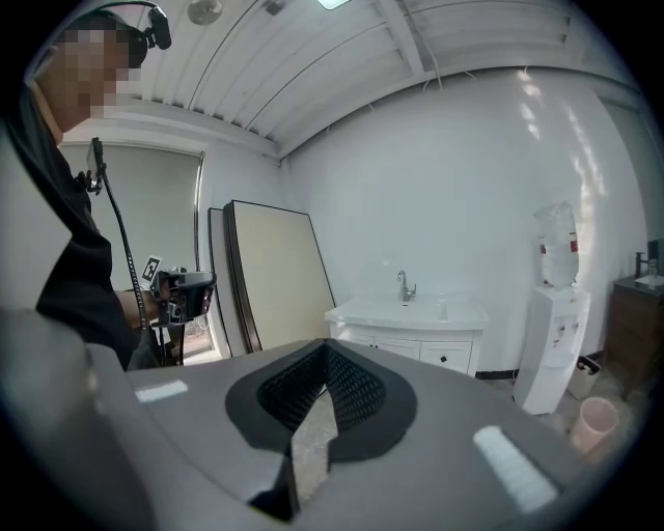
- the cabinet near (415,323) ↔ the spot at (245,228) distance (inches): 54.5
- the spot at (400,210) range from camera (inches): 49.3
